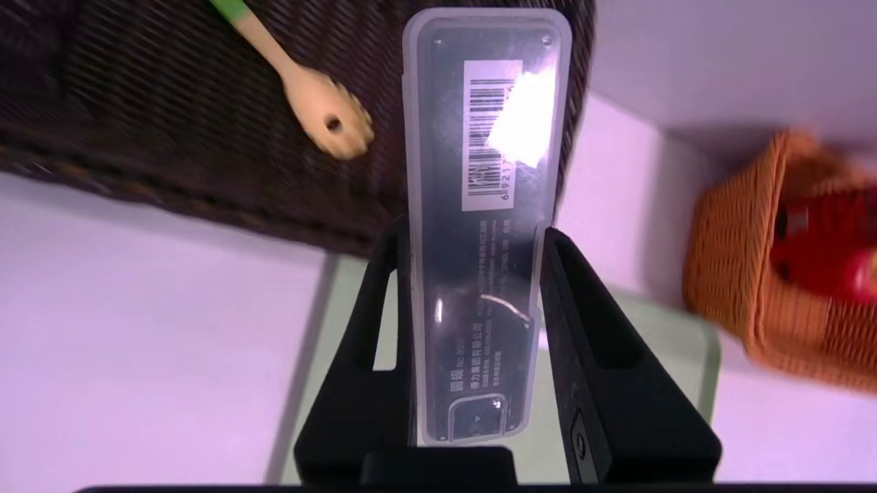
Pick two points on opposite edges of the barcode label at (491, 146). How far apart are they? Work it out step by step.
Physical span ≈ 4.2 cm
Opposite edges: (491, 209), (493, 60)
Span in the image = √((493 - 491)² + (209 - 60)²) = 149 px
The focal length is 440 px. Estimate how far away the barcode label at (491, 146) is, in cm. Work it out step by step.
Distance from the camera = focal length × physical span / span in the image = 440 × 4.2 / 149 = 12.4 cm
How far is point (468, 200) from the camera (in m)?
0.131
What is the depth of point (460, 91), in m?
0.119
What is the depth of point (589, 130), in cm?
39.2
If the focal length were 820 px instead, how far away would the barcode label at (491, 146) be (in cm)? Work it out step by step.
Distance from the camera = focal length × physical span / span in the image = 820 × 4.2 / 149 = 23.1 cm
